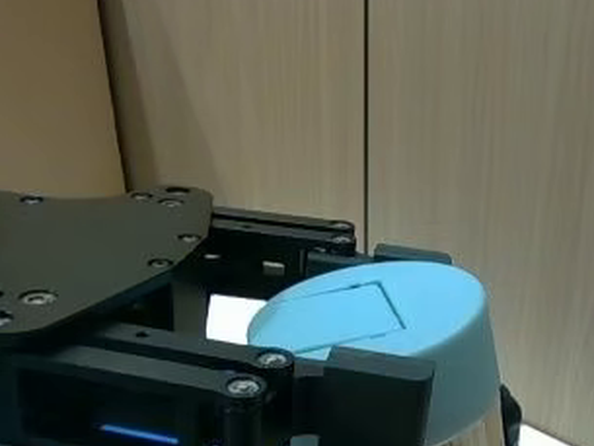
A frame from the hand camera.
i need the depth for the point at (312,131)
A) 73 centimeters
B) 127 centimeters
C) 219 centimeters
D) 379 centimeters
A)
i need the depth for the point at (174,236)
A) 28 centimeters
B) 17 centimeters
B)
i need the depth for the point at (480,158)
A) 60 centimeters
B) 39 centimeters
A)
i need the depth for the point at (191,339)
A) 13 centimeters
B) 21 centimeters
A)
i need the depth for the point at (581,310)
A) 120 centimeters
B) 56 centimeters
B)
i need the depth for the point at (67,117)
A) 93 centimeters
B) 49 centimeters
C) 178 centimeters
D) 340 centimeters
A)
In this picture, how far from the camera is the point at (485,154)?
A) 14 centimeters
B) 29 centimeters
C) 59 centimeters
C)
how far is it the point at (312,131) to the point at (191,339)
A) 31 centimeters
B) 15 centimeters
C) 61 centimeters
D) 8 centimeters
C)
